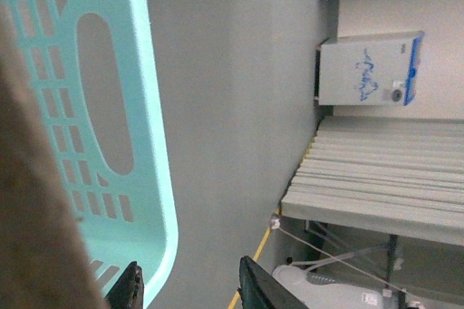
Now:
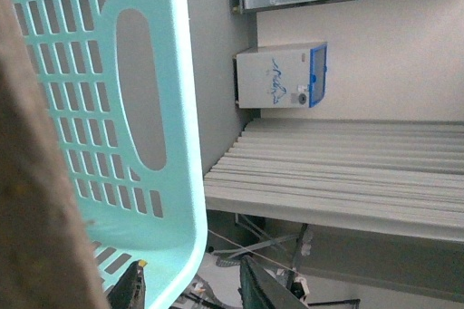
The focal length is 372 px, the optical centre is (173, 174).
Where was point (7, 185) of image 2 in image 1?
on the gripper
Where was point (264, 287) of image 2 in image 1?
on the gripper
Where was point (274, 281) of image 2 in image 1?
on the gripper
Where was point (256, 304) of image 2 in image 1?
on the gripper
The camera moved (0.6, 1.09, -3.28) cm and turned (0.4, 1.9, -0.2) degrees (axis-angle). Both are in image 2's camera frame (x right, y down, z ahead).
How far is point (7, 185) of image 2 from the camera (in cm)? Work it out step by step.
Same point in image 1: it moves with the camera, so can't triangulate
Depth ≈ 5.0 cm
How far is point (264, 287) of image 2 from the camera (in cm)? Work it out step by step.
Same point in image 1: it moves with the camera, so can't triangulate
Depth ≈ 8.3 cm
